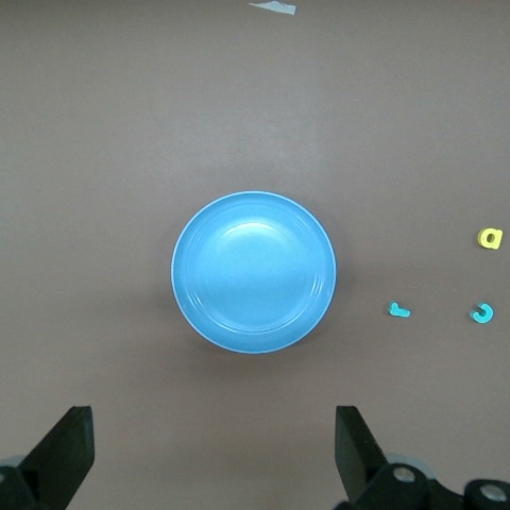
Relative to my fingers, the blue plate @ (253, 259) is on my right.
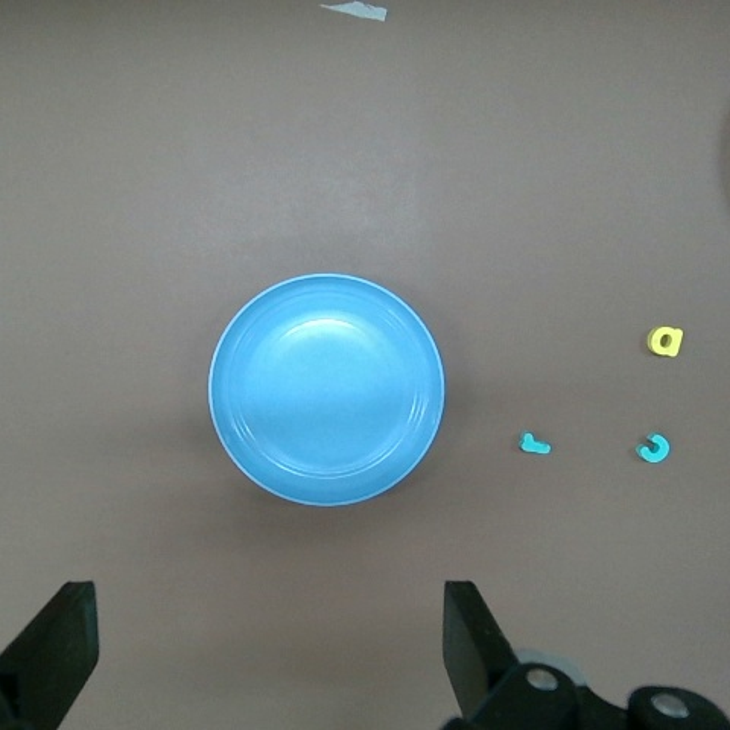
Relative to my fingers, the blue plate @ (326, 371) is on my right.
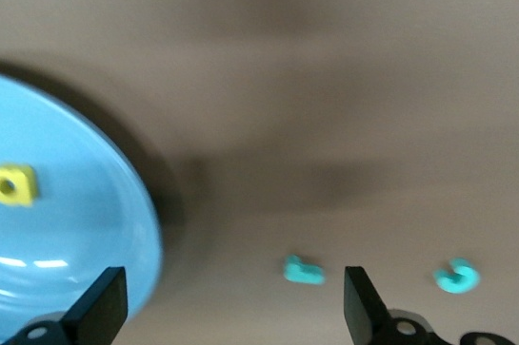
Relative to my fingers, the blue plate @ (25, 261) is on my left.
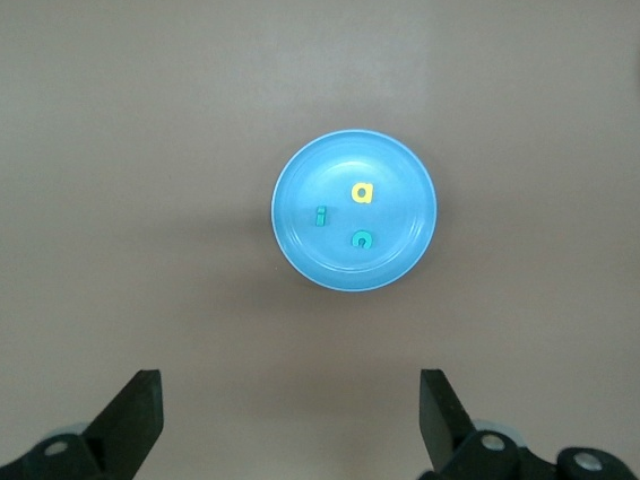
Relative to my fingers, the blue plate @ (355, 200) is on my right.
